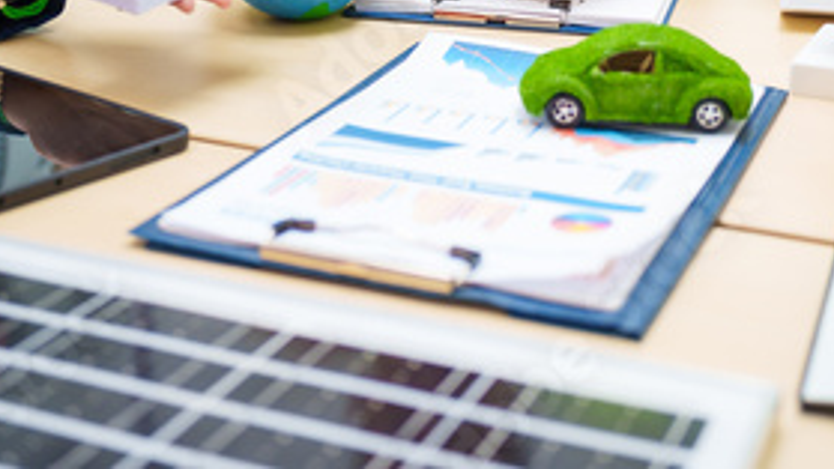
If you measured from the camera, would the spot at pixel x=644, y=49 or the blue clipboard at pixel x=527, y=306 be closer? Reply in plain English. The spot at pixel x=644, y=49 and the blue clipboard at pixel x=527, y=306 differ in depth, and the closer of them is the blue clipboard at pixel x=527, y=306.
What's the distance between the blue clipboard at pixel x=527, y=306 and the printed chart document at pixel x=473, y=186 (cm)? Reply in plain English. As the crow flies, the blue clipboard at pixel x=527, y=306 to the printed chart document at pixel x=473, y=186 is 9.7 centimetres.
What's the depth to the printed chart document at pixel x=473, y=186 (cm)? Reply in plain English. From where the picture was taken, the printed chart document at pixel x=473, y=186 is about 87.7 centimetres away.
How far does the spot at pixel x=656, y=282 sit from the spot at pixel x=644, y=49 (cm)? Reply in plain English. In the real scene, the spot at pixel x=644, y=49 and the spot at pixel x=656, y=282 are separated by 16.4 centimetres, point to point.
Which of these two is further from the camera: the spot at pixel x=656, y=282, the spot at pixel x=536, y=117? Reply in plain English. Of the spot at pixel x=656, y=282 and the spot at pixel x=536, y=117, the camera is farther from the spot at pixel x=536, y=117.
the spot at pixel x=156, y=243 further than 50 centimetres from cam Yes.
